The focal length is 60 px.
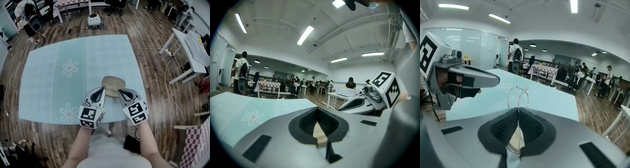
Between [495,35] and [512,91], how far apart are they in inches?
171.11

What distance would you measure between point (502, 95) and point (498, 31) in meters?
4.59

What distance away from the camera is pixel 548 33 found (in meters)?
2.54

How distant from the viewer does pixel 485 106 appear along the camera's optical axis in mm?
303

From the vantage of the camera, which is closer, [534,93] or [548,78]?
[534,93]

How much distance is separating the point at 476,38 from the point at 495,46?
1258mm

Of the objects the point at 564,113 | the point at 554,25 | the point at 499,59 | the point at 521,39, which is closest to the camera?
the point at 564,113

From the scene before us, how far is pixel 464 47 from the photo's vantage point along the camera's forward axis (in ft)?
6.85

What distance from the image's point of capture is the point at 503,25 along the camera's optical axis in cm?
304.2

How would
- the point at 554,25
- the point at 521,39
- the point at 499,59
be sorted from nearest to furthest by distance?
the point at 554,25 < the point at 521,39 < the point at 499,59

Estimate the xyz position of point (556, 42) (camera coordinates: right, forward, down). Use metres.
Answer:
(2.549, 4.154, -3.127)

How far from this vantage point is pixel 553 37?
250.6 cm

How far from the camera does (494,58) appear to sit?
3.66 meters

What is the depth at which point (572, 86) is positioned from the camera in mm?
2110

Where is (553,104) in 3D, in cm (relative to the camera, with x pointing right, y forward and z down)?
(19.0, 41.1, 14.2)

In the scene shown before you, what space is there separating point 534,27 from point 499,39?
2.70 meters

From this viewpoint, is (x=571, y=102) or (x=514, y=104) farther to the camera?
(x=571, y=102)

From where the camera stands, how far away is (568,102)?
0.46 metres

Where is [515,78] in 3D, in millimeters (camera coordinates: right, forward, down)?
(-112, 727, -60)

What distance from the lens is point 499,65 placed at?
5.00 metres

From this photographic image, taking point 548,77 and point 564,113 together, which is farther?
point 548,77

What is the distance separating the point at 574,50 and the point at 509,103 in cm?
562.1

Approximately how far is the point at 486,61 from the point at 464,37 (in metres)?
1.85
